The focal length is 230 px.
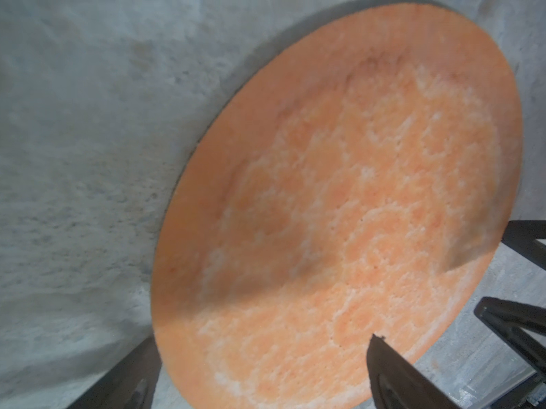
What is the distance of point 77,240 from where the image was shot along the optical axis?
6.8 centimetres

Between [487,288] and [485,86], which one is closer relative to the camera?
[485,86]

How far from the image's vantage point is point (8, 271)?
0.211 feet

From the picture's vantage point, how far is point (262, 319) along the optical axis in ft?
0.333

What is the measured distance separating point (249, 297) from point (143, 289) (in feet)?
0.131

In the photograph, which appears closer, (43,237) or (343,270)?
(43,237)

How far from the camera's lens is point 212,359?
0.100 metres

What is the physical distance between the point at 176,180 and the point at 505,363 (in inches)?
16.75

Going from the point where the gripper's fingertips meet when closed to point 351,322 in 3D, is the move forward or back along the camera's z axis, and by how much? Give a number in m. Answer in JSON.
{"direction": "forward", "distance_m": 0.035}

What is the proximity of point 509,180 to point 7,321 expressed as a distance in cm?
24.4

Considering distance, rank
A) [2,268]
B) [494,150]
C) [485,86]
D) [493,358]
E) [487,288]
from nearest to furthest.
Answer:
[2,268], [485,86], [494,150], [487,288], [493,358]

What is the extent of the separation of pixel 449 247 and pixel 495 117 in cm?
7.0

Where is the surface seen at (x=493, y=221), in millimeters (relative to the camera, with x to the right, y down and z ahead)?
(145, 11, 153)

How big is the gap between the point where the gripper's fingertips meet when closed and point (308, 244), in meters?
0.040

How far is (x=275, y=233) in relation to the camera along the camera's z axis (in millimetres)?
90

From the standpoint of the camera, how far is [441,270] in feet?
0.486

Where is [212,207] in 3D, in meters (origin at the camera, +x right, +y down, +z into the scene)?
(-0.021, 0.001, 0.077)

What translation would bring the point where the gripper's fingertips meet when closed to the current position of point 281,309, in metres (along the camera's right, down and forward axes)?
(0.006, -0.007, 0.010)

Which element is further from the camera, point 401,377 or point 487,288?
point 487,288

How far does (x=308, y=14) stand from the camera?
73 mm

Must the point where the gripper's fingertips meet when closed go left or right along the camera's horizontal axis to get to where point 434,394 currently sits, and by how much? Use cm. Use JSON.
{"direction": "right", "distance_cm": 4.7}

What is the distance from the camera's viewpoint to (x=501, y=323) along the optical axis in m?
0.129

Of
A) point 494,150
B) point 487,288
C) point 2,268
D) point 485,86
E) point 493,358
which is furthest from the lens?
point 493,358

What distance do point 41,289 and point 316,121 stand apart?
0.102 m

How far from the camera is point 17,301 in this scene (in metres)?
0.067

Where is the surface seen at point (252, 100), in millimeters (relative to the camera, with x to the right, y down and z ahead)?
(-7, -30, 72)

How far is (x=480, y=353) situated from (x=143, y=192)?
0.340 metres
